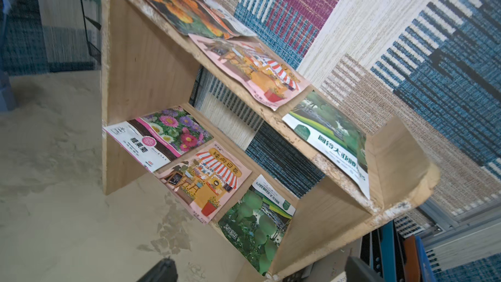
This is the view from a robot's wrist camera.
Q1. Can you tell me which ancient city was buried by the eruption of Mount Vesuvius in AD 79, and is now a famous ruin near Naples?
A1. Pompeii

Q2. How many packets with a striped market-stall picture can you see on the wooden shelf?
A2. There are two packets with a market-stall picture.

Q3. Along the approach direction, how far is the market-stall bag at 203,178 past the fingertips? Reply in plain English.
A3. The market-stall bag at 203,178: 24.7cm.

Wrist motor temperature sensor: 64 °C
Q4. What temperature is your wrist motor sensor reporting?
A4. My wrist motor sensor reads 64 °C.

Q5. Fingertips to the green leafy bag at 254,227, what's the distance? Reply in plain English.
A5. Estimated at 26.9cm.

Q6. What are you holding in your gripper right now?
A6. Nothing that can be seen

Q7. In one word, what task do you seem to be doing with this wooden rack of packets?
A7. Shelving

